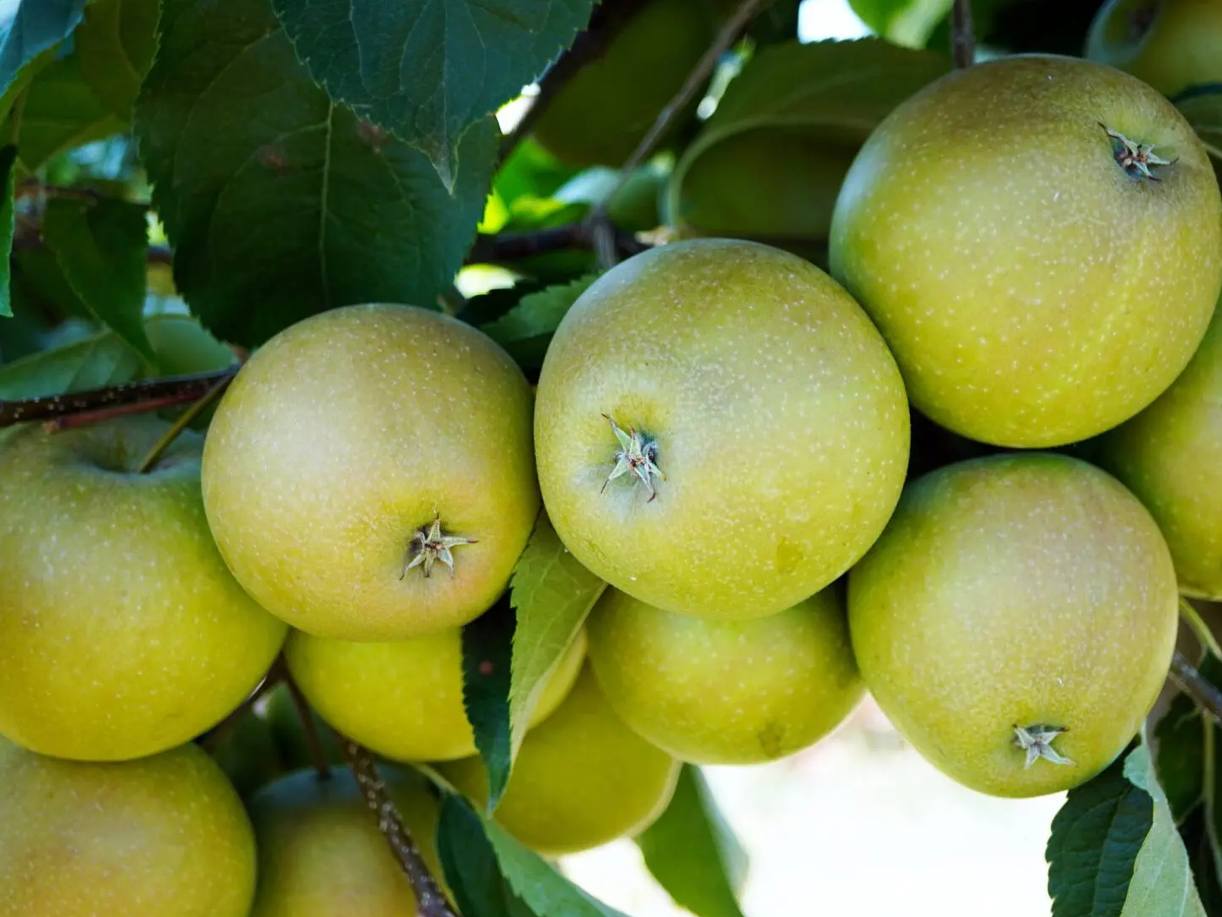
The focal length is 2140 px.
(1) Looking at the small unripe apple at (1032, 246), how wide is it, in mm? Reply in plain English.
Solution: Width-wise, the small unripe apple at (1032, 246) comes in at 68mm.
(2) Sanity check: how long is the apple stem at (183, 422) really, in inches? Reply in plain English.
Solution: From one end to the other, the apple stem at (183, 422) is roughly 1.0in.
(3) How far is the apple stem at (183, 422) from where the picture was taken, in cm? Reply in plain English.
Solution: The range from the camera to the apple stem at (183, 422) is 41.5cm.
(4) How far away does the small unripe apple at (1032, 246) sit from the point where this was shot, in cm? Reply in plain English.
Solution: The depth of the small unripe apple at (1032, 246) is 37.1cm.
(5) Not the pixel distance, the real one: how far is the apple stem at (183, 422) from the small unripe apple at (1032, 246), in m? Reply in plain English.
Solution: The real-world distance between the apple stem at (183, 422) and the small unripe apple at (1032, 246) is approximately 0.166m.
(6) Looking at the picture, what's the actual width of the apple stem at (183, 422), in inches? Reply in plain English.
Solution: In reality, the apple stem at (183, 422) is 0.1in wide.
